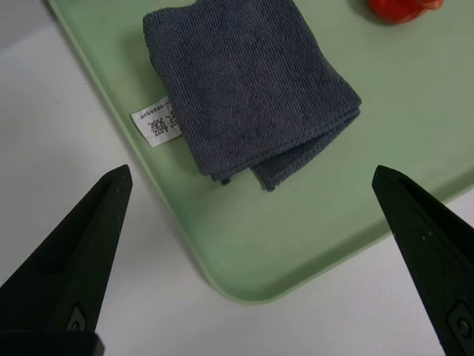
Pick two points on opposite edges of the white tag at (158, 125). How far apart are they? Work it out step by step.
True size: about 2.5 cm
Edge pixels: (149, 106), (166, 141)
Size in pixels = sqrt((166 - 149)^2 + (141 - 106)^2) = 39 px
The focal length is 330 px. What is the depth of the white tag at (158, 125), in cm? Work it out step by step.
Depth = focal length * true size / size in pixels = 330 * 2.5 / 39 = 21.2 cm
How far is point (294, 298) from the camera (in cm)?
22.7
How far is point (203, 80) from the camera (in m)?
0.177
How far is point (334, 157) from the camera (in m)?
0.221
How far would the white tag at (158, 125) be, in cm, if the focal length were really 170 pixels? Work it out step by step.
Depth = focal length * true size / size in pixels = 170 * 2.5 / 39 = 10.9 cm
